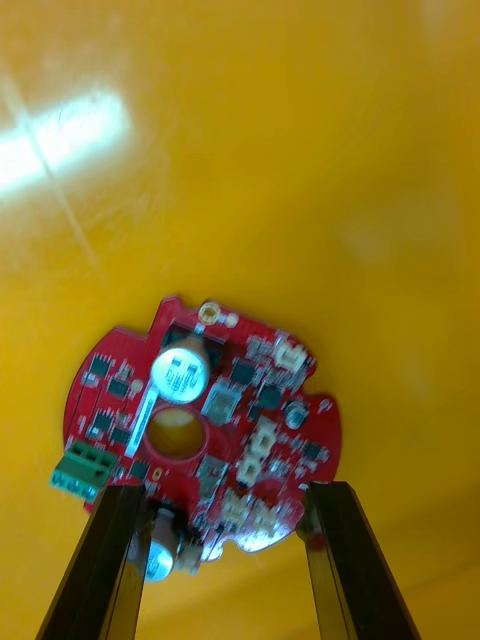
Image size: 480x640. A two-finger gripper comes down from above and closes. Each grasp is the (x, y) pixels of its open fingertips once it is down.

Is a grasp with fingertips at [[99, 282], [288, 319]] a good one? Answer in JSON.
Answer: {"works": false, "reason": "slips"}

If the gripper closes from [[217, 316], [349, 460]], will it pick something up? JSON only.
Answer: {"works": false, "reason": "slips"}

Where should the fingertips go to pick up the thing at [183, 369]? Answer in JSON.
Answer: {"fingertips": [[123, 337], [245, 377]]}

